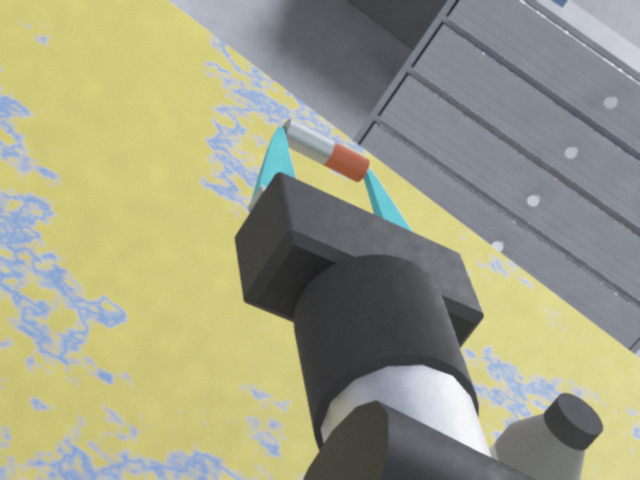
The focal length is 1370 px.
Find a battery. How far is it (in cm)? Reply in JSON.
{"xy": [325, 151], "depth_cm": 72.5}
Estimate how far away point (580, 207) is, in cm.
280.1
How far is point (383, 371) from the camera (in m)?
0.53
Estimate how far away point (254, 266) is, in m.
0.60
